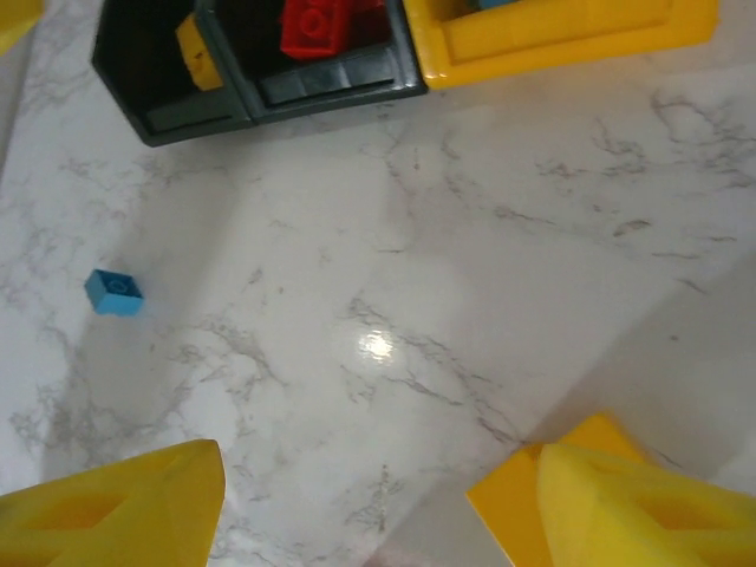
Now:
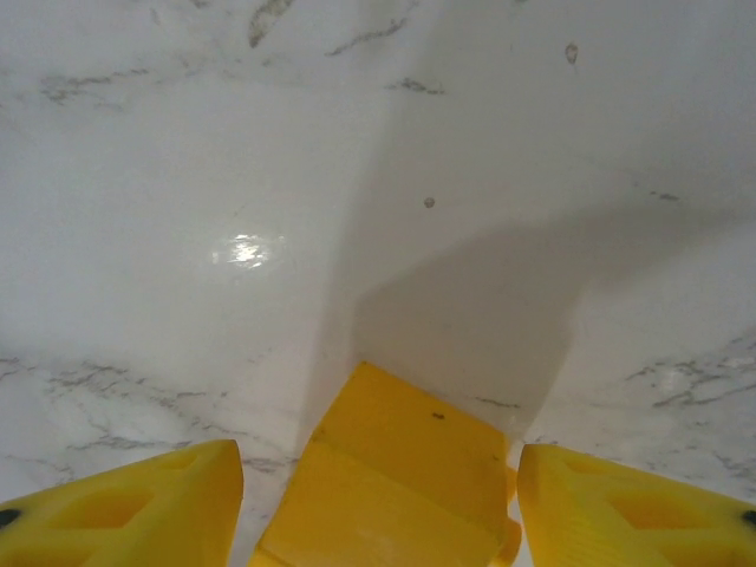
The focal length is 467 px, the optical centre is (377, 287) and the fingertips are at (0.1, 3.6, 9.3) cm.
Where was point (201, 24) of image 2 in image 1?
[593, 217]
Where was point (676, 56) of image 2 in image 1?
out of view
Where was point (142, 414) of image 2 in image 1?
[441, 376]
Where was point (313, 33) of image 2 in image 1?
[649, 243]
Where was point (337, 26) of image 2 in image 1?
[663, 245]
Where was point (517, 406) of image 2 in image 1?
[680, 466]
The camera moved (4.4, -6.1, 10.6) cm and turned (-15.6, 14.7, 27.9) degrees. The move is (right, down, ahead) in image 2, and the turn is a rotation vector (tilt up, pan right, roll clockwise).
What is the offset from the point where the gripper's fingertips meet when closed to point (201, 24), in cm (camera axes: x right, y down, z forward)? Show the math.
Match in image 1: (593, 217)
Lens distortion: small
Without the rotation = (593, 217) rotated by (15.6, -14.7, -27.9) degrees = (390, 22)
Disparity in x = 390 - 201 = 189 px
Pixels from centre = 390 - 377 = 13 px
Depth = (focal length * move right - pixels from centre * move ahead) / disparity = (467 * 4.4 - 13 * 10.6) / 189 = (2054.8 - 137.8) / 189 = 1917 / 189 = 10.1 cm
Right of the camera = (x - centre x) * depth / focal length = (201 - 377) * 10.1 / 467 = -3.8 cm
Down from the camera = (y - centre y) * depth / focal length = (24 - 287) * 10.1 / 467 = -5.7 cm
From the fingertips = (right, down, depth) - fingertips = (-3.8, -5.7, 10.1) - (0.1, 3.6, 9.3) = (-3.9, -9.3, 0.8) cm
Between the fingers? no
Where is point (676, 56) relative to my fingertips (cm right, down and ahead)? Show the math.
Match in image 1: out of view, so can't triangulate
Depth ~ 8.0 cm
Right of the camera = (x - centre x) * depth / focal length = (676 - 377) * 8.0 / 467 = 5.1 cm
Down from the camera = (y - centre y) * depth / focal length = (56 - 287) * 8.0 / 467 = -4.0 cm
From the fingertips = (right, down, depth) - fingertips = (5.1, -4.0, 8.0) - (0.1, 3.6, 9.3) = (5.0, -7.6, -1.3) cm
Between the fingers? no
